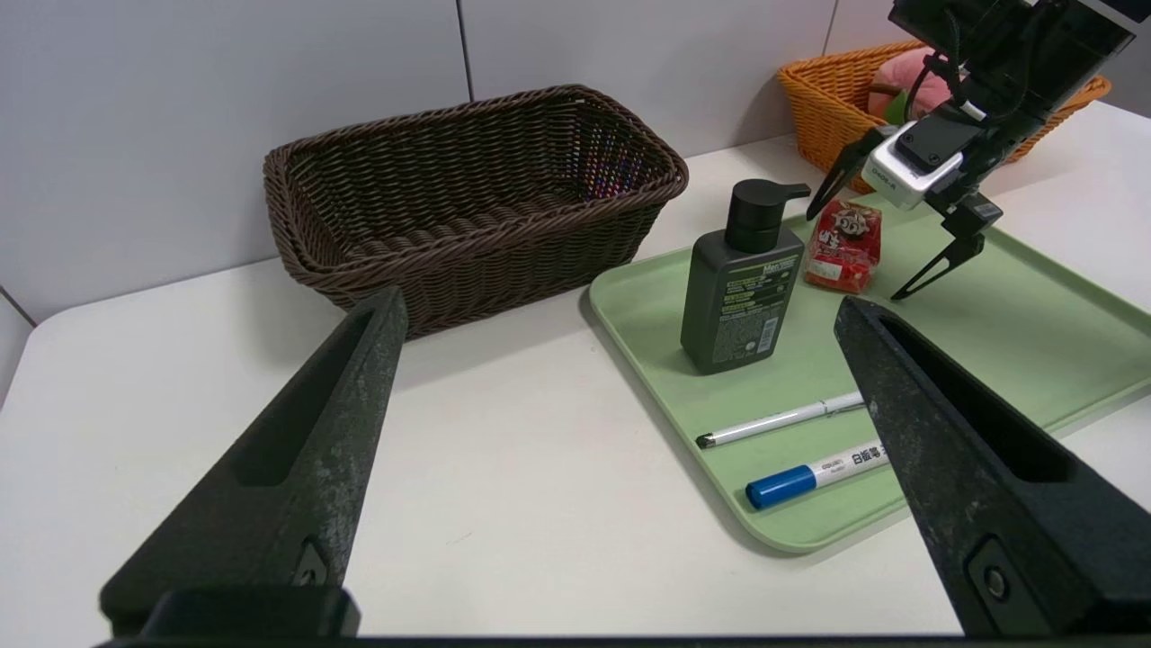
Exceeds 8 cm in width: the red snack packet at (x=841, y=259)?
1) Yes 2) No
2)
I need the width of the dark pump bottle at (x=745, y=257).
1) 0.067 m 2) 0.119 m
1)
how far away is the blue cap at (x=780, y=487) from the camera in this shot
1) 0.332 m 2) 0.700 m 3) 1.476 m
1)
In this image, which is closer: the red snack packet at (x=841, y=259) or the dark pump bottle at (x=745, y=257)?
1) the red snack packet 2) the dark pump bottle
2)
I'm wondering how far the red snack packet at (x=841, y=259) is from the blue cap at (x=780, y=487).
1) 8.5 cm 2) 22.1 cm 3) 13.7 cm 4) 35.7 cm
2)
